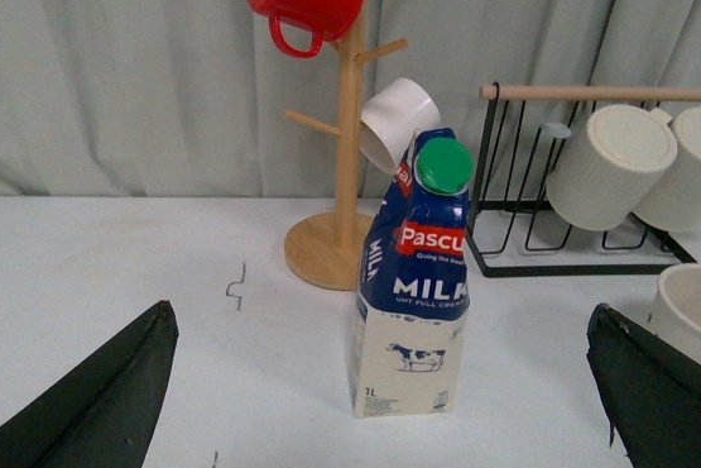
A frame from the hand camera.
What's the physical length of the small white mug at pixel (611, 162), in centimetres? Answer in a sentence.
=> The longest side of the small white mug at pixel (611, 162) is approximately 12.6 cm.
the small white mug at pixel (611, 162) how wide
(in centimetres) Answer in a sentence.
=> To grasp the small white mug at pixel (611, 162), the gripper must open about 7.6 cm.
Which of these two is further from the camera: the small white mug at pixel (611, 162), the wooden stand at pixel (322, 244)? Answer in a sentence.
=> Of the small white mug at pixel (611, 162) and the wooden stand at pixel (322, 244), the more remote from the camera is the wooden stand.
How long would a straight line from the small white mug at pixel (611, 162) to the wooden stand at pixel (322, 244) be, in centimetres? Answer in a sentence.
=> A straight line from the small white mug at pixel (611, 162) to the wooden stand at pixel (322, 244) would be 27.8 cm long.
